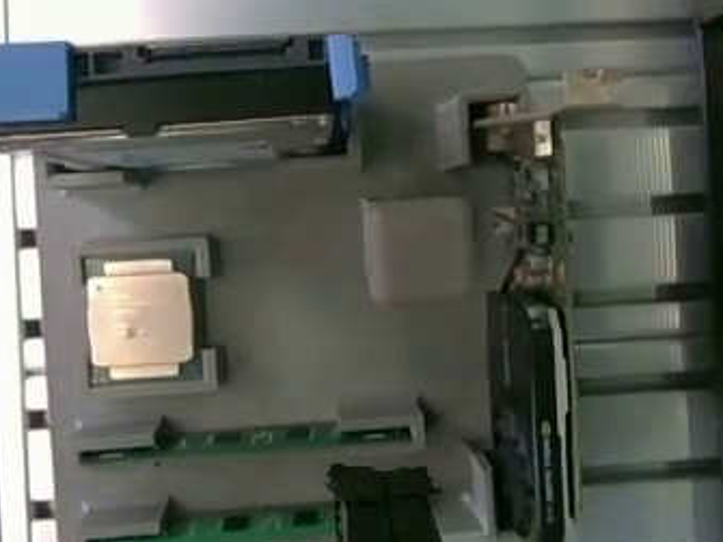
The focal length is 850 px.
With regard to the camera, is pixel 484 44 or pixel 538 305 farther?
pixel 484 44

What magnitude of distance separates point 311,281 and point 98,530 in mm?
133

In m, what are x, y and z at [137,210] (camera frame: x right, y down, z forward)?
(-0.097, -0.026, 0.366)

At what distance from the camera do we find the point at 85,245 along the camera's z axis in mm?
356

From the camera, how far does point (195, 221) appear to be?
0.37m

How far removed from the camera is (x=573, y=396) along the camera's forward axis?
12.09 inches

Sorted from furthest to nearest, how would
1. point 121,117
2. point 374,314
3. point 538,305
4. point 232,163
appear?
point 374,314 → point 232,163 → point 538,305 → point 121,117

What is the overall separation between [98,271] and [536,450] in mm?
189

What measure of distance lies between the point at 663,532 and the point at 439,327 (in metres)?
0.14

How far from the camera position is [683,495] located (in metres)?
0.40

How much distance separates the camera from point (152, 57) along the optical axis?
0.714 ft

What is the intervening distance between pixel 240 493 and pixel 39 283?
0.13 m

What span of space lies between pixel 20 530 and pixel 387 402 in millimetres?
171

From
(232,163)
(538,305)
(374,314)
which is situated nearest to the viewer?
(538,305)

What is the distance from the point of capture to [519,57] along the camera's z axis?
0.38 meters

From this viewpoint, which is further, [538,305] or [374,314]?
[374,314]

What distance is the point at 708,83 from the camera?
14.35 inches

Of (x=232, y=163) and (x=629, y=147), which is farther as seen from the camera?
(x=629, y=147)

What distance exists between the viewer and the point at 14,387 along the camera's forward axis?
1.237ft

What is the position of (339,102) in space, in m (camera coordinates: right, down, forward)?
(-0.006, -0.044, 0.221)

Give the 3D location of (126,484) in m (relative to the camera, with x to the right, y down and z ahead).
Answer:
(-0.102, 0.092, 0.375)

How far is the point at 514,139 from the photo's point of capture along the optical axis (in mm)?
311

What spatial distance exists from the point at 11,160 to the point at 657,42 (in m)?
0.29
